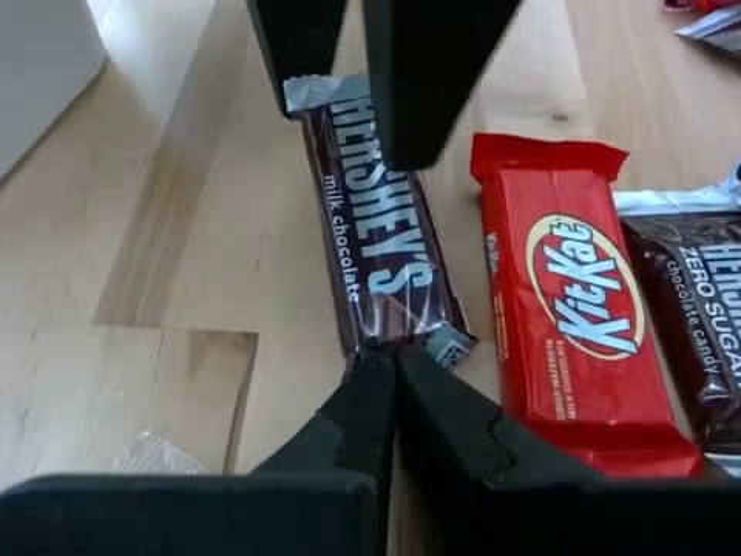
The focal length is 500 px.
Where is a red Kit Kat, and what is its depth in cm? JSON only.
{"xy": [584, 386], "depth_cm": 9.5}
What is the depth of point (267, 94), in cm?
15.3
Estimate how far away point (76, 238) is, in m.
0.13
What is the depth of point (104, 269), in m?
0.13
